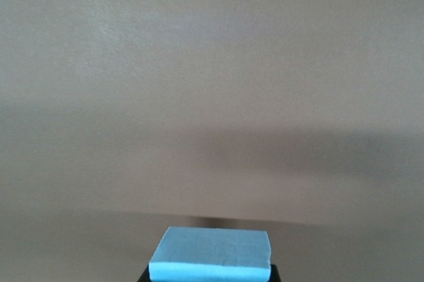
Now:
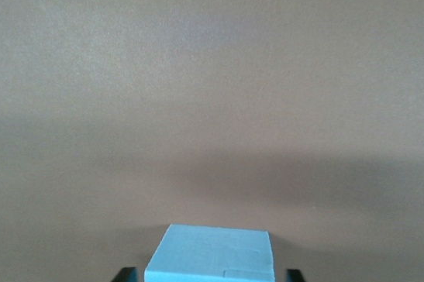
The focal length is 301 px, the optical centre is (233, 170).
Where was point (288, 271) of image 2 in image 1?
on the gripper
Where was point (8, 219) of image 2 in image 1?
[76, 210]
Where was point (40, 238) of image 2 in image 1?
[103, 225]
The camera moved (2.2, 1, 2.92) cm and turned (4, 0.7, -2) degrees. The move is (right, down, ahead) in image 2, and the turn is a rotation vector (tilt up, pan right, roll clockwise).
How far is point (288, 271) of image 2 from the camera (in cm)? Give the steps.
Match in image 1: it moves with the camera, so can't triangulate
Estimated depth ≈ 14.6 cm
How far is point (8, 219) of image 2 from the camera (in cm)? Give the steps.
Match in image 1: (76, 210)
Lens distortion: small
Corrected for the turn = (76, 210) rotated by (-4, -0.7, 2) degrees = (68, 226)
Shift in x = 68 - 8 = 60 px
Pixels from centre = 68 - 233 = -165 px
Depth = (focal length * move right - pixels from centre * move ahead) / shift = (301 * 2.2 - (-165) * 2.92) / 60 = (662.2 - (-481.8)) / 60 = 1144 / 60 = 19.1 cm
